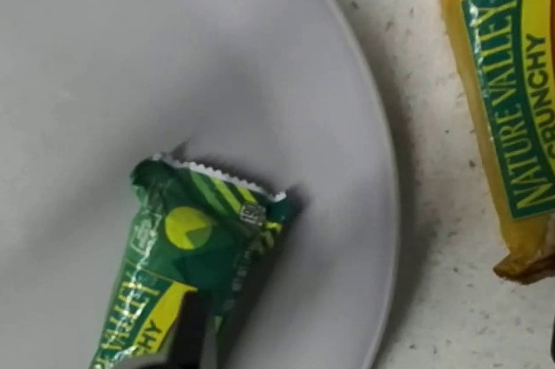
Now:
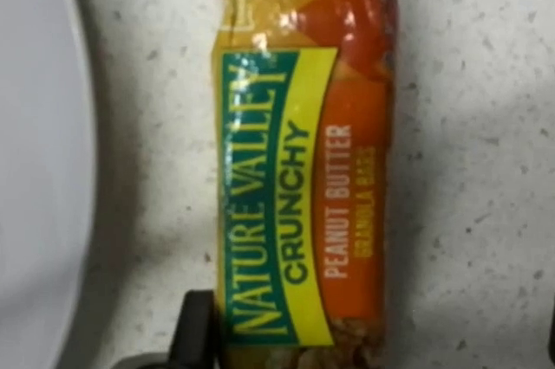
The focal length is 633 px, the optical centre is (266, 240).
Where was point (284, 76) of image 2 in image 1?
[516, 2]
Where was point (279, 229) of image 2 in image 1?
[536, 119]
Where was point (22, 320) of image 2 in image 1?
[353, 253]
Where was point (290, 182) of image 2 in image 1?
[538, 81]
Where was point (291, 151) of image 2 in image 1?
[533, 57]
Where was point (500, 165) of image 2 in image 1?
out of view
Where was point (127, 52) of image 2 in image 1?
[369, 30]
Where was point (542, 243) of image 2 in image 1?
out of view
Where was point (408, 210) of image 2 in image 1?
out of view
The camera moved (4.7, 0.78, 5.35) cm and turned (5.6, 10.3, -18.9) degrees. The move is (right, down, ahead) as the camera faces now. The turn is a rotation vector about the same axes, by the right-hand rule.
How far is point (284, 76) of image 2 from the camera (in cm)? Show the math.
In image 1: (516, 2)
Lens distortion: small
With the camera's turn undone = (516, 2) rotated by (-5.6, -10.3, 18.9) degrees = (437, 148)
Shift in x = 437 - 284 = 153 px
Pixels from centre = 437 - 266 = 171 px
Depth = (focal length · move right - pixels from centre · move ahead) / shift = (633 · 4.7 - 171 · 5.35) / 153 = (2975.1 - 914.85) / 153 = 2060.25 / 153 = 13.5 cm
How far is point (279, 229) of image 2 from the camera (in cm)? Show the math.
In image 1: (536, 119)
Lens distortion: small
With the camera's turn undone = (536, 119) rotated by (-5.6, -10.3, 18.9) degrees = (423, 256)
Shift in x = 423 - 279 = 144 px
Pixels from centre = 423 - 266 = 157 px
Depth = (focal length · move right - pixels from centre · move ahead) / shift = (633 · 4.7 - 157 · 5.35) / 144 = (2975.1 - 839.95) / 144 = 2135.15 / 144 = 14.8 cm
